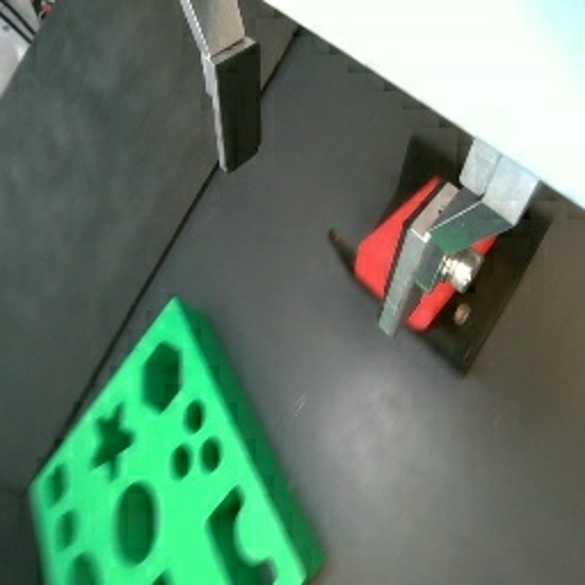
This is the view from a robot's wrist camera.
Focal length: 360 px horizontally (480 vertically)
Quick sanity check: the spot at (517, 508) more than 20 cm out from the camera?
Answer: yep
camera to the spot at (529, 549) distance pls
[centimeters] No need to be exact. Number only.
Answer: 25
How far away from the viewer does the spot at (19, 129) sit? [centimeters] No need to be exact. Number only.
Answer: 39
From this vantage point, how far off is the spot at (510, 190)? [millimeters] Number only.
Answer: 87
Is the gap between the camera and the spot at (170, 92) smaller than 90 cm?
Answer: yep
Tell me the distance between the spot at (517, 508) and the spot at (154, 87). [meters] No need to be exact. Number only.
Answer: 0.46
